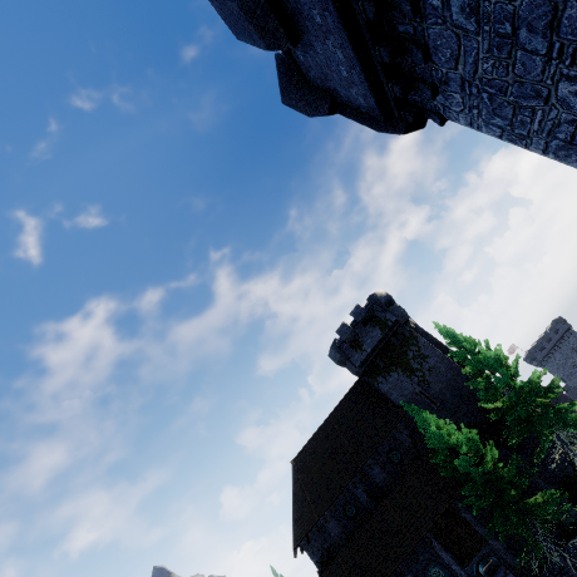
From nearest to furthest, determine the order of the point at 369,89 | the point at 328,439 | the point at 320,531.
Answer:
the point at 369,89, the point at 320,531, the point at 328,439

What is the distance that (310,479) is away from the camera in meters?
39.8

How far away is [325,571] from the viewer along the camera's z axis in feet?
115

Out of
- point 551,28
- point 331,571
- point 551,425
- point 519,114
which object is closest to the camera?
point 551,28

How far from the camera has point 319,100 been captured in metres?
9.95

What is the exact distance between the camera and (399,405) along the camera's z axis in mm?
36424

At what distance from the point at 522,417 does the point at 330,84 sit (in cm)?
2627

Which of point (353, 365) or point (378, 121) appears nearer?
point (378, 121)

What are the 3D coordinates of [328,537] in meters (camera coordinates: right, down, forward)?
(3.15, 20.84, 36.84)

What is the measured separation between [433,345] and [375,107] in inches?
1225

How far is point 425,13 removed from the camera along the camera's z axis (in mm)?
5734

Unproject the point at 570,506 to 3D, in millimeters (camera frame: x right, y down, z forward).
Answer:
(17544, 13436, 28245)

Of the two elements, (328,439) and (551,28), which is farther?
(328,439)

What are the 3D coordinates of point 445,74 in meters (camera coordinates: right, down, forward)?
(2.71, -3.72, 6.81)

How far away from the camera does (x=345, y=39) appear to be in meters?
6.96

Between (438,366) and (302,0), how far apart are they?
33692 mm

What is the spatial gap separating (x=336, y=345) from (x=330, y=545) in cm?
1637

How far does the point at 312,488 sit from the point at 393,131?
3694 centimetres

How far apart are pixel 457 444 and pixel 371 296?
14459 millimetres

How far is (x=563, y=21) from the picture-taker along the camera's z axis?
456cm

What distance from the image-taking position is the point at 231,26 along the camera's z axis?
8364mm

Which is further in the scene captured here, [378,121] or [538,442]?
[538,442]

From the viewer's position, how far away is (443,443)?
94.1ft
